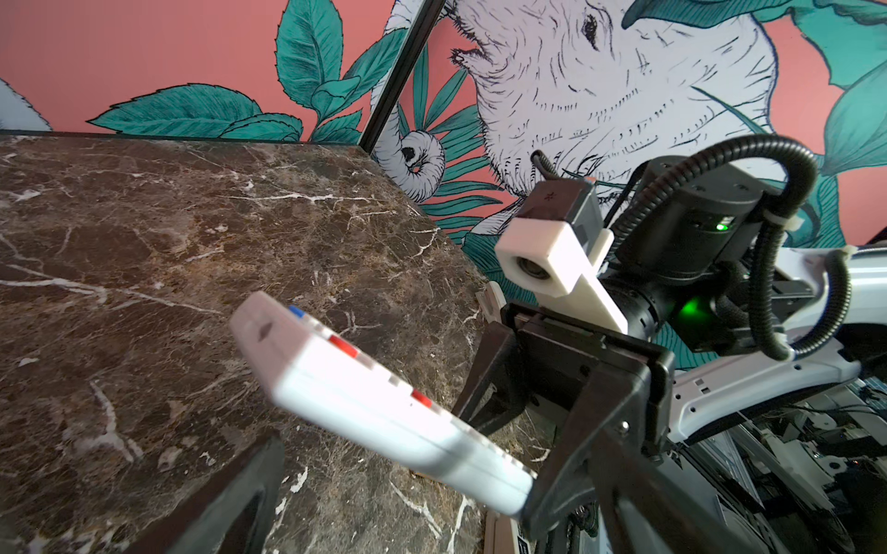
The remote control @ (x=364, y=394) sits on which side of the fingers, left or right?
Left
